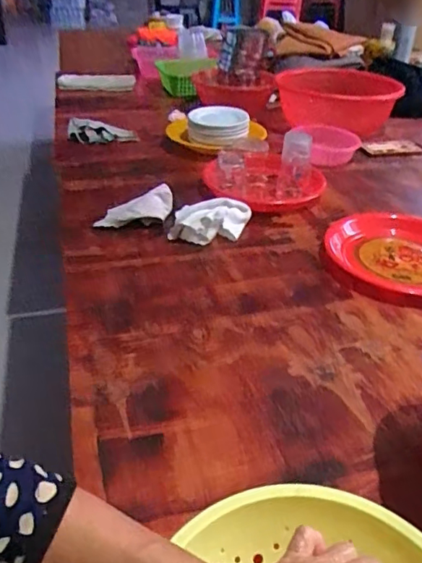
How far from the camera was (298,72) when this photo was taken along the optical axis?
1.54m

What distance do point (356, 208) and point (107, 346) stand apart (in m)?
0.59

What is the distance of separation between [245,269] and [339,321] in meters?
0.19

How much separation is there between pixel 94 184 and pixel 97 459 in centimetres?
73.2

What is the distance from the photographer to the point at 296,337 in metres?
0.69

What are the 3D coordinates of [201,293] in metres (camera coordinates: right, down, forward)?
(-0.014, 0.018, 0.780)

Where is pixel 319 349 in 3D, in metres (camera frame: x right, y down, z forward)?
(0.144, 0.090, 0.684)

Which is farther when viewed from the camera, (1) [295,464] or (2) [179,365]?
(2) [179,365]

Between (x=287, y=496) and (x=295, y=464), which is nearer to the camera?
(x=287, y=496)

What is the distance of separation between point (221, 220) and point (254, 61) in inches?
32.46

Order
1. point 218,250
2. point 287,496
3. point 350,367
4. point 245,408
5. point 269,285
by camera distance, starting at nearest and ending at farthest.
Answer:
1. point 287,496
2. point 245,408
3. point 350,367
4. point 269,285
5. point 218,250

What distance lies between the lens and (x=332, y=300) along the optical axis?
76.8 centimetres

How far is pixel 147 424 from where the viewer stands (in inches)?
22.53

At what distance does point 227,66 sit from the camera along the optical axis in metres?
1.52

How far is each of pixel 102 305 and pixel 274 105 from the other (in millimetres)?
1091

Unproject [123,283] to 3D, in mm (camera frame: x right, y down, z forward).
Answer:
(-138, 3, 815)

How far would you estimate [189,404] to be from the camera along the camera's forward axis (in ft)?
1.94

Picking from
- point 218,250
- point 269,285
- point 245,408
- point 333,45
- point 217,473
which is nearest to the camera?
point 217,473

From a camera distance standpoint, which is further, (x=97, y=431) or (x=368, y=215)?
(x=368, y=215)

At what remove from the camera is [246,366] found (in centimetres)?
64.9

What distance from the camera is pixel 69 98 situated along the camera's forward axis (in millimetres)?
1696

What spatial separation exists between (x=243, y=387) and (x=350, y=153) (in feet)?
2.61

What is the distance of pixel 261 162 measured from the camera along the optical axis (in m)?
1.13
